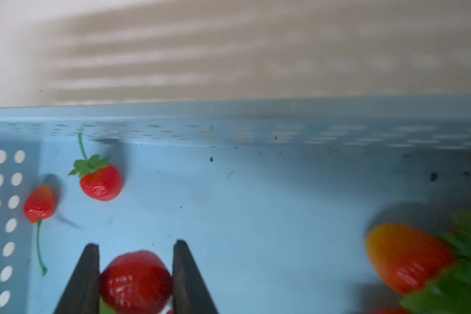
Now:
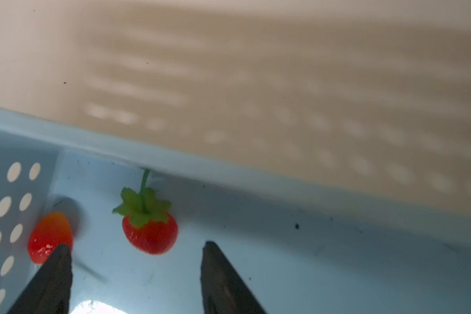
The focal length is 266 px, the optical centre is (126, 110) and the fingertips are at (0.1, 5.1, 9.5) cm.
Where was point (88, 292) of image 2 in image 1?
[72, 238]
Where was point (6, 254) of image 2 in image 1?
[9, 217]
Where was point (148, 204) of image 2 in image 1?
[93, 164]
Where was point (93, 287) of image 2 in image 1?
[75, 234]
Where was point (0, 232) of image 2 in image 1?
out of view
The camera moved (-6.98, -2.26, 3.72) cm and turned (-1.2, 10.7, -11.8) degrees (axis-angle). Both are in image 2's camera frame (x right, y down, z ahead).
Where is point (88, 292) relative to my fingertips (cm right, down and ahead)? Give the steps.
In image 1: (72, 238)
Lens distortion: small
Without the rotation = (72, 238) rotated by (1.2, -10.7, 11.8) degrees = (-8, 220)
Disparity in x = -8 − 88 = -96 px
Pixels from centre = -8 − 126 = -134 px
Depth = (focal length × move right − pixels from centre × move ahead) ÷ disparity = (266 × (-6.98) − (-134) × 3.72) ÷ (-96) = (-1856.68 − (-498.48)) ÷ (-96) = -1358.2 ÷ (-96) = 14.1 cm
Right of the camera ≈ -2.0 cm
Down from the camera ≈ 9.0 cm
From the fingertips = (right, down, depth) − fingertips = (-2.0, 9.0, 14.1) − (0.1, 5.1, 9.5) = (-2.1, 3.9, 4.6) cm
Would the fingertips close on that exact spot? no
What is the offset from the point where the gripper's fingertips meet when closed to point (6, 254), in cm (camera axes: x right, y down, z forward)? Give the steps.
In image 1: (9, 217)
Lens distortion: small
Without the rotation = (9, 217) rotated by (1.2, -10.7, 11.8) degrees = (-77, 188)
Disparity in x = -77 − 6 = -83 px
Pixels from centre = -77 − 126 = -203 px
Depth = (focal length × move right − pixels from centre × move ahead) ÷ disparity = (266 × (-6.98) − (-203) × 3.72) ÷ (-83) = (-1856.68 − (-755.16)) ÷ (-83) = -1101.52 ÷ (-83) = 13.3 cm
Right of the camera ≈ -6.0 cm
Down from the camera ≈ 6.8 cm
From the fingertips = (right, down, depth) − fingertips = (-6.0, 6.8, 13.3) − (0.1, 5.1, 9.5) = (-6.1, 1.7, 3.8) cm
Would the fingertips close on that exact spot? no
